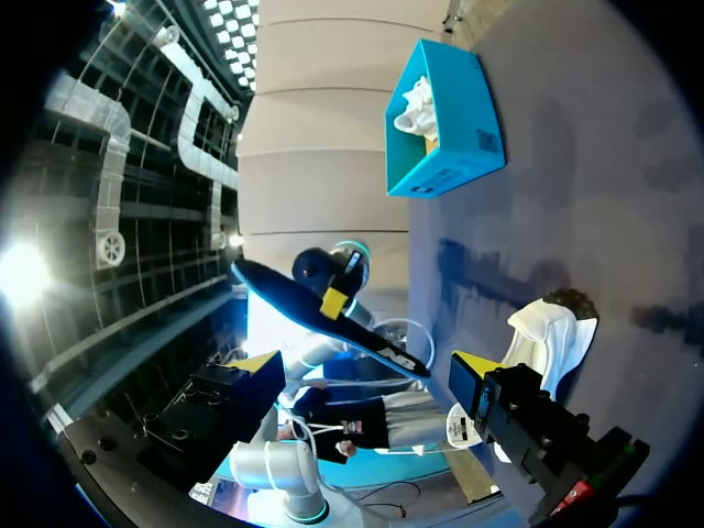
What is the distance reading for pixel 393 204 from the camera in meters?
1.847

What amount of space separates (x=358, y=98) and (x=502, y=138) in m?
1.899

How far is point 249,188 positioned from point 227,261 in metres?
5.287

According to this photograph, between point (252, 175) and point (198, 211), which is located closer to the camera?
point (252, 175)

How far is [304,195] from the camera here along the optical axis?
1733 millimetres

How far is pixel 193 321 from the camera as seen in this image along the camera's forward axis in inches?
168.77

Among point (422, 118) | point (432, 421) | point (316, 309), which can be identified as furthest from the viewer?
point (432, 421)

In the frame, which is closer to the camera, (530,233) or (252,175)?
(530,233)

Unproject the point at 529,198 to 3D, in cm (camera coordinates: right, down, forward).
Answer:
(26.1, -11.6, 29.3)

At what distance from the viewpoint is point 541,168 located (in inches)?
9.96

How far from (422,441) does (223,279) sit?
6630 mm

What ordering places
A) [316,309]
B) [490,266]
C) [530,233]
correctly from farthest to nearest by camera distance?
1. [490,266]
2. [530,233]
3. [316,309]

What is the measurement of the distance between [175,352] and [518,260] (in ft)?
19.092

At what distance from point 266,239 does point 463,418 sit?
1.922 meters

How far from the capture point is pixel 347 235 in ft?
6.250

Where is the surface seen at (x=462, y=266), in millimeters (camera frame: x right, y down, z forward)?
(229, -10, 527)

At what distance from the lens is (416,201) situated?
0.817 metres

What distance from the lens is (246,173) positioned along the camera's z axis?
1.590 meters

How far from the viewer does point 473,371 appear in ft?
0.292

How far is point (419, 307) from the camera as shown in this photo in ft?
2.719

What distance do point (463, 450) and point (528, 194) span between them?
7.481ft

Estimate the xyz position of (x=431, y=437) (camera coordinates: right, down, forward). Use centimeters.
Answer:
(37.4, 97.0, 105.9)

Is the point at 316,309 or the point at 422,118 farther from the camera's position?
the point at 422,118
